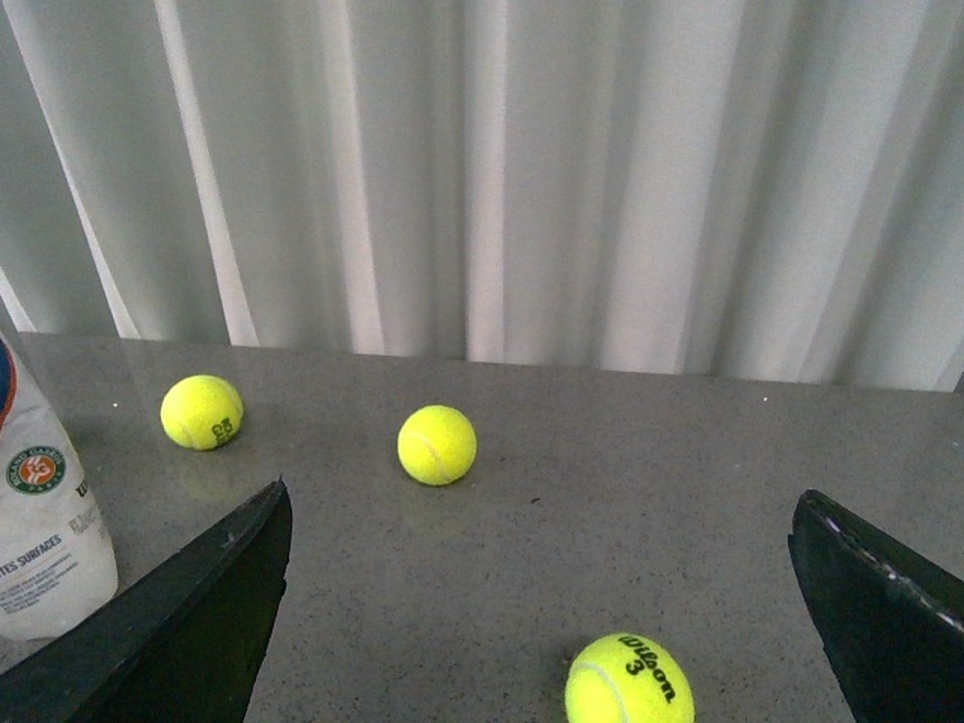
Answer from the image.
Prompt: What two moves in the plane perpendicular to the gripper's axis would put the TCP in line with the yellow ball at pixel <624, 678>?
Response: You'd move 6.4 cm right and 21.8 cm down.

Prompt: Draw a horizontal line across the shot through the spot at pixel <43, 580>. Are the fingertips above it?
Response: Yes.

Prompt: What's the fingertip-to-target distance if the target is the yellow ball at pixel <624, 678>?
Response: Something like 25.2 cm.

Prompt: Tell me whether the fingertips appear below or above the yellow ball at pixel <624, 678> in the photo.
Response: The fingertips appear above the yellow ball at pixel <624, 678> in the photo.

